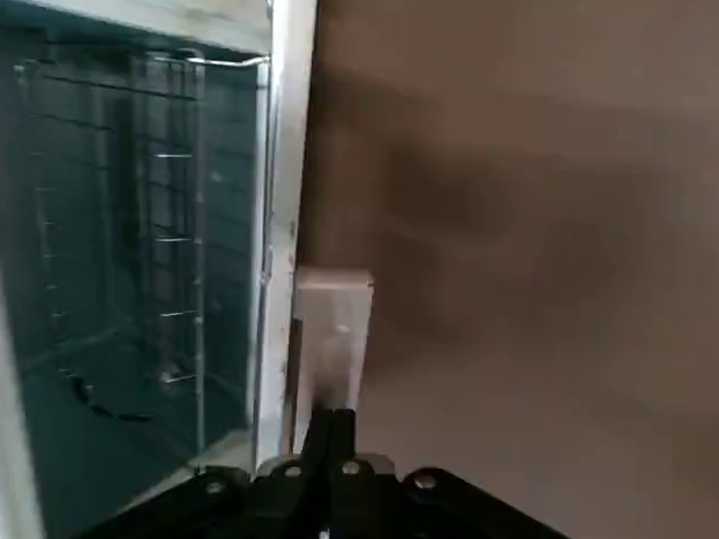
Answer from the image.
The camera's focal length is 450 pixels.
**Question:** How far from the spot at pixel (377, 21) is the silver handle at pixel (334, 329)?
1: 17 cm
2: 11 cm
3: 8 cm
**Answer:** 1

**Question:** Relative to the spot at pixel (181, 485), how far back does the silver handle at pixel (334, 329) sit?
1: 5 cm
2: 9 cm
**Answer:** 1

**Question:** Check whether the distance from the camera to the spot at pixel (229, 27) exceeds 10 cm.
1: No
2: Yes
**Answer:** 2

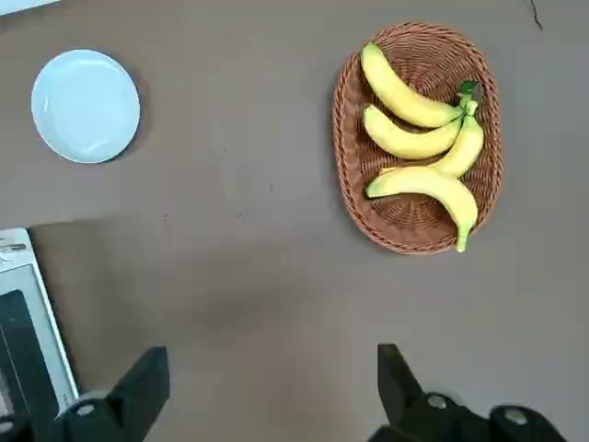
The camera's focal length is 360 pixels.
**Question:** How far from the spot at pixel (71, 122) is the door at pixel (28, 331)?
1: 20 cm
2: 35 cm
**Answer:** 2

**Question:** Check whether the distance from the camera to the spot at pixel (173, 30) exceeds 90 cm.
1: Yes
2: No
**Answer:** 2

